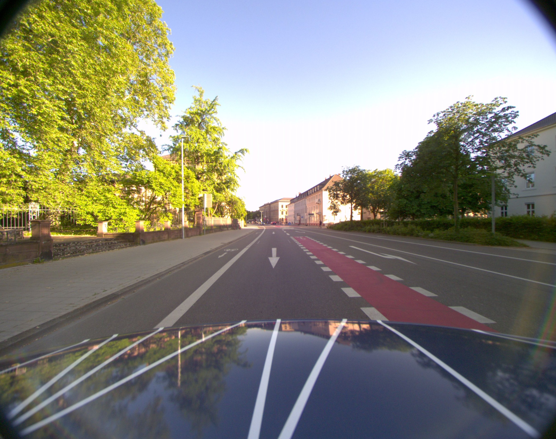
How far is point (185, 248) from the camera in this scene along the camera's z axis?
1176 centimetres

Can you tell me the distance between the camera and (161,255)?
9.21 meters

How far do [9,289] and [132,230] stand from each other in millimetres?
10422

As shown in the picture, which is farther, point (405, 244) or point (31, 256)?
point (405, 244)

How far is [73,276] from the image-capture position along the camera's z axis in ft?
18.7

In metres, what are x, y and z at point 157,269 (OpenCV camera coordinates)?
(-4.17, 1.65, 6.71)

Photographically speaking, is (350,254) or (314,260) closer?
(314,260)

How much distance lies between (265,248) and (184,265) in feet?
16.9

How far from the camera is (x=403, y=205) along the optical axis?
26929mm

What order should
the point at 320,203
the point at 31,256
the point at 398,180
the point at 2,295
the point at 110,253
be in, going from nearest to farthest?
the point at 2,295, the point at 31,256, the point at 110,253, the point at 398,180, the point at 320,203

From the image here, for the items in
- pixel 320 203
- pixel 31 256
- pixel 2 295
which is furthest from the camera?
pixel 320 203

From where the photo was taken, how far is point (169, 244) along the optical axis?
1337 cm

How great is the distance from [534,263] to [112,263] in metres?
15.9

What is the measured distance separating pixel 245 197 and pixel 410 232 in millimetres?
28353

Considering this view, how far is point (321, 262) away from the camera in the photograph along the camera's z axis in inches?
301

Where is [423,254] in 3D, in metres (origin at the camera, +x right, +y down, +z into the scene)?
(6.86, 1.54, 9.29)

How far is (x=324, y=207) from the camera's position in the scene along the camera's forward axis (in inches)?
2354

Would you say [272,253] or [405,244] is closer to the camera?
[272,253]

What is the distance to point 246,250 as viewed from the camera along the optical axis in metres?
11.5

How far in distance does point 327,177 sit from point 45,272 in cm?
7270

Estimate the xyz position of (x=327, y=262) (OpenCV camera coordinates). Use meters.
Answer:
(1.89, 1.59, 7.69)

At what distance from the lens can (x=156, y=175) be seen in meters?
15.3

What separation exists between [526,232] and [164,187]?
26637 millimetres
